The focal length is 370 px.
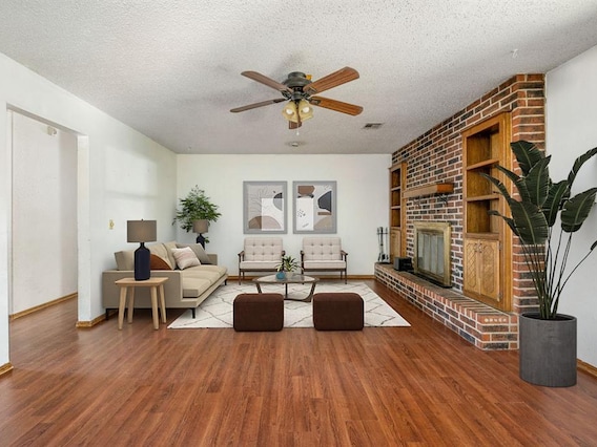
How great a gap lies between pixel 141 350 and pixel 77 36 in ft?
9.12

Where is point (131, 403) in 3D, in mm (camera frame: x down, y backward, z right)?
(1237, -2541, -1144)

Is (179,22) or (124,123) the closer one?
(179,22)

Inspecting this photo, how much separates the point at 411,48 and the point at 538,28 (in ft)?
2.92

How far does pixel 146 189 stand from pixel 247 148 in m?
2.06

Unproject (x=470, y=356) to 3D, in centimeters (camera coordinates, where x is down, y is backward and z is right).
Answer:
(122, -346, 158)

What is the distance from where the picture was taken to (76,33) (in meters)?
2.75

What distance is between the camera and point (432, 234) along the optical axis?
576cm

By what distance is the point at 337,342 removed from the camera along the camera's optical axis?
12.6 feet

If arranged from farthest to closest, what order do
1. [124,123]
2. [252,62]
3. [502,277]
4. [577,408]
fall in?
[124,123]
[502,277]
[252,62]
[577,408]

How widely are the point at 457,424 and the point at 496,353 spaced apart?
5.09 ft

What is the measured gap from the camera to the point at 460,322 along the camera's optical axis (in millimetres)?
4039

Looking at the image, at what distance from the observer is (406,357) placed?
342 cm

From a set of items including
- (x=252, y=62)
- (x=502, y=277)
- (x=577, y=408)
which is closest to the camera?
(x=577, y=408)

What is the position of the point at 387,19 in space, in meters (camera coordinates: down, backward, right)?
(-1.43, -2.63, 0.62)

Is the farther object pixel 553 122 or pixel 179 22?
pixel 553 122

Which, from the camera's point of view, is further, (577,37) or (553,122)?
(553,122)

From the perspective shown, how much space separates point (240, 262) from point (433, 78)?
4.72m

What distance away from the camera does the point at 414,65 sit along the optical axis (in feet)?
11.3

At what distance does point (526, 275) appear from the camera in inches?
144

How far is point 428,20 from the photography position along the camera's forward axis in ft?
8.67

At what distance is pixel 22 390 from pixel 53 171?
4011mm

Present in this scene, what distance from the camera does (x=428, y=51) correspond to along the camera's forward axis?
3146mm
